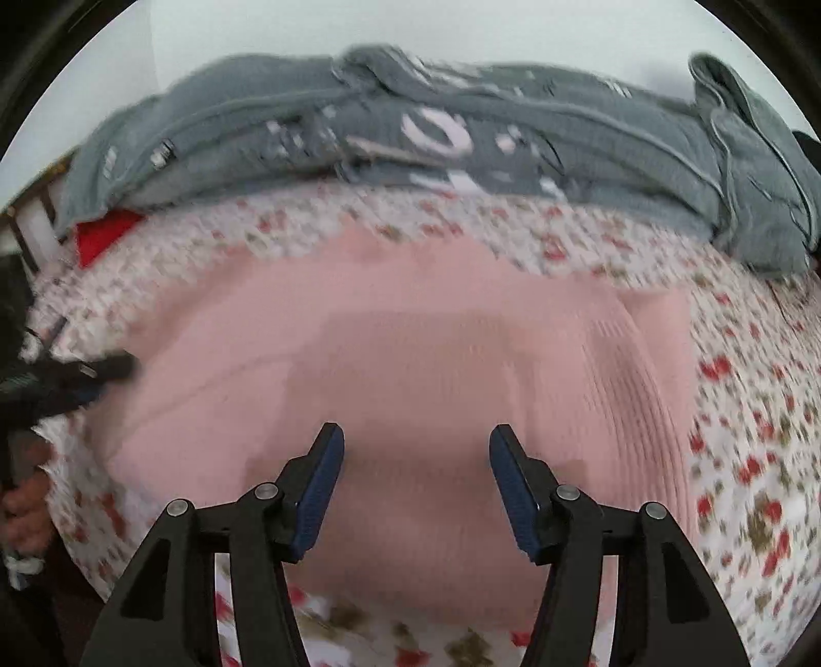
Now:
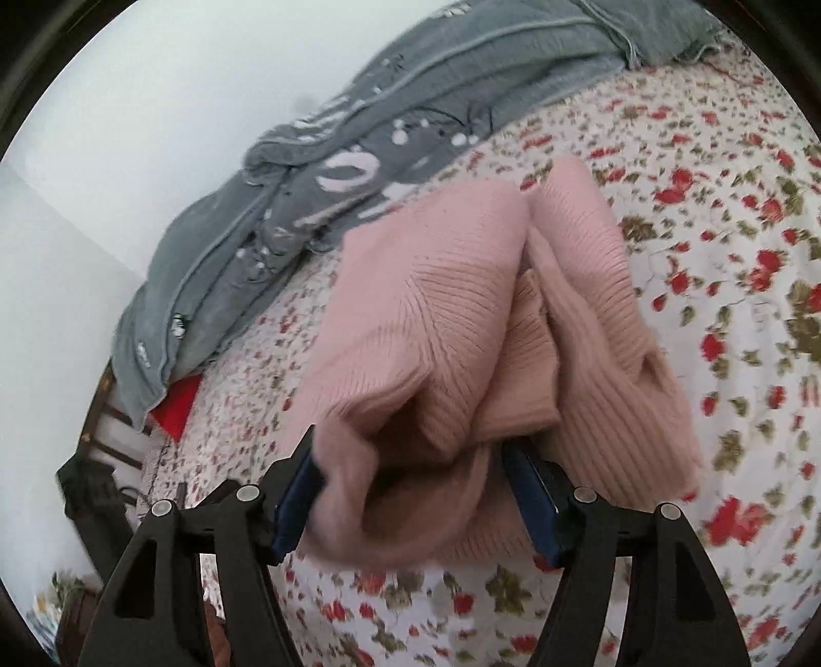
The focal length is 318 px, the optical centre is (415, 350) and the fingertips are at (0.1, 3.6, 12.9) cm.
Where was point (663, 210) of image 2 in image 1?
[702, 379]
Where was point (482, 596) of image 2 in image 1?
[439, 657]
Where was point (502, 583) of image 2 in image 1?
[466, 648]
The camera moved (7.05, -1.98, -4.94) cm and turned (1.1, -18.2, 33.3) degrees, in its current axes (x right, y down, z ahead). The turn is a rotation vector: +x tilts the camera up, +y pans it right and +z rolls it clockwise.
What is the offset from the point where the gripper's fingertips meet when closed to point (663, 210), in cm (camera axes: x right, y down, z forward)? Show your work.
In image 1: (702, 379)
Lens distortion: too large to triangulate
Depth by eye ≈ 13.9 cm
Right of the camera ≈ 15.6 cm
Down from the camera ≈ -8.8 cm
Offset = (right, down, depth) - fingertips = (15.6, -8.8, 13.9) - (0.1, 3.6, 12.9) = (15.5, -12.4, 1.0) cm
Between the fingers? no
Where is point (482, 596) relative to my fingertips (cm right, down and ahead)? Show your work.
In image 1: (439, 657)
Lens distortion: too large to triangulate
Depth by eye ≈ 11.4 cm
Right of the camera ≈ 3.2 cm
Down from the camera ≈ 11.7 cm
Offset = (right, down, depth) - fingertips = (3.2, 11.7, 11.4) - (0.1, 3.6, 12.9) = (3.1, 8.1, -1.5) cm
Between the fingers? no
